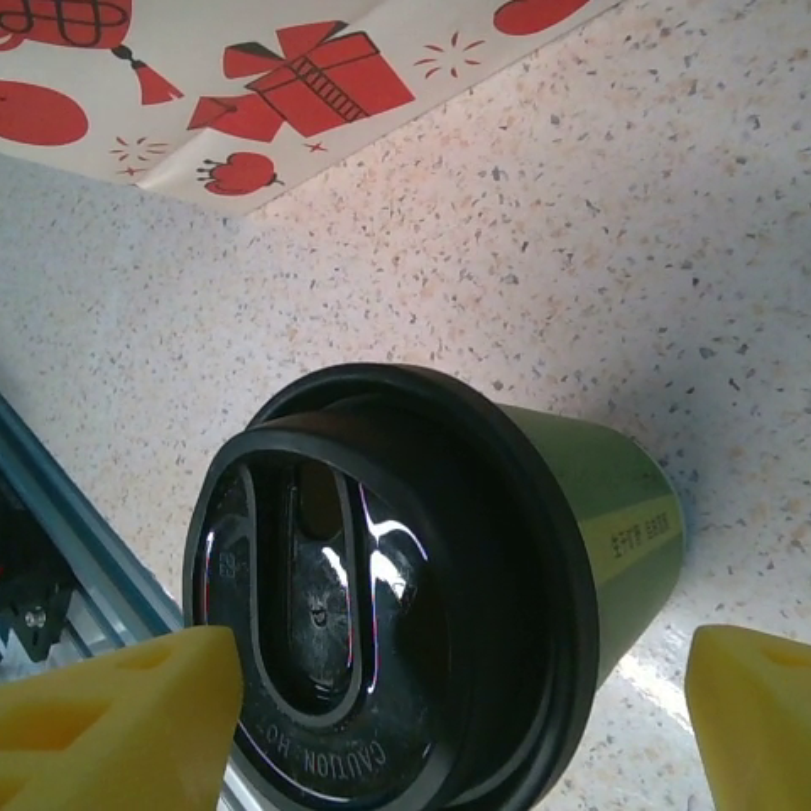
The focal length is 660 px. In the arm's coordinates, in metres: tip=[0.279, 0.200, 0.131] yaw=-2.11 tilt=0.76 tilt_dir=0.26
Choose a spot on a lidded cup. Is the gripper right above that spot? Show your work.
Lidded cup: at (416, 627)
Spot straight below the gripper: (467, 655)
Gap right in the picture ≈ -0.009 m
Gap up in the picture ≈ 0.003 m
Picture right, in the arm's axes = (cos(yaw), sin(yaw)) = (cos(-2.11), sin(-2.11)) = (-0.513, -0.858)
Picture up, in the arm's axes = (-sin(yaw), cos(yaw)) = (0.858, -0.513)
Move = gap right × picture right + gap up × picture up = -0.009 × (-0.513, -0.858) + 0.003 × (0.858, -0.513) = (0.007, 0.006) m
Goal = tip + move = (0.279, 0.200) + (0.007, 0.006) = (0.286, 0.206) m
Length of the move = √(0.007² + 0.006²) = 0.009 m
Lined up (within 0.02 m)? 0.009 < 0.02, so yes
